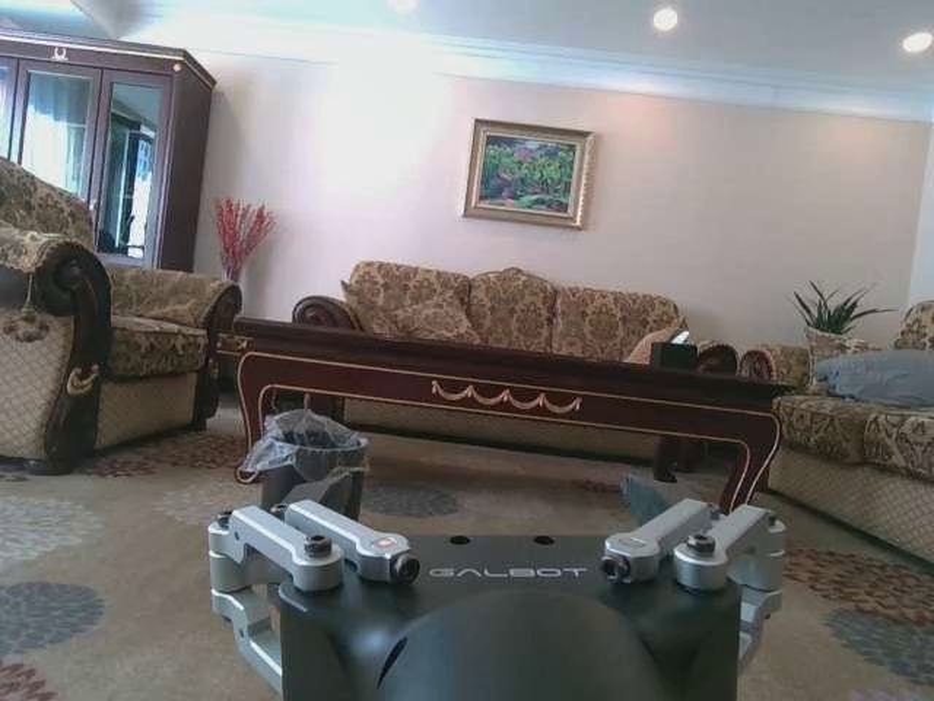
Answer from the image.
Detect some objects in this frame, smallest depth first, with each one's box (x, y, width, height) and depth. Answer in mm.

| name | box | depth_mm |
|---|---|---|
| black trash can | [242, 409, 126, 111] | 1168 |
| clear plastic bag | [242, 409, 127, 73] | 1358 |
| floral armchair | [0, 159, 241, 314] | 1693 |
| dark wood coffee table | [220, 317, 568, 196] | 1769 |
| beige patterned cushion | [108, 317, 99, 61] | 1866 |
| floral sofa | [741, 301, 193, 261] | 1884 |
| beige patterned cushion | [773, 394, 111, 70] | 2021 |
| blue-gray pillow | [814, 350, 120, 57] | 2107 |
| beige patterned cushion | [0, 159, 93, 89] | 2137 |
| beige patterned cushion | [393, 294, 87, 49] | 3347 |
| beige patterned cushion | [552, 286, 130, 76] | 3482 |
| floral sofa | [293, 261, 445, 198] | 3535 |
| beige patterned cushion | [467, 267, 89, 85] | 3535 |
| dark wood cabinet | [0, 31, 215, 239] | 3539 |
| beige patterned cushion | [349, 261, 121, 52] | 3542 |
| green potted plant | [794, 282, 101, 54] | 3549 |
| red decorative branch | [215, 197, 59, 85] | 3768 |
| framed painting | [464, 120, 131, 109] | 3818 |

